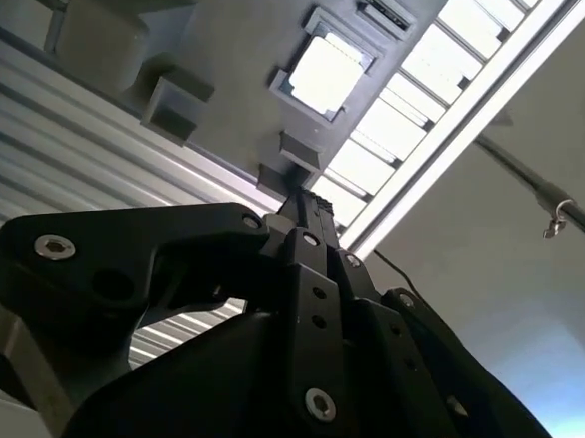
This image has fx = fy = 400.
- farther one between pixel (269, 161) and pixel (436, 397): Pixel (269, 161)
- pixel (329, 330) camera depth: 8.1 cm
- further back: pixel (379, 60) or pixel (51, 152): Pixel (51, 152)
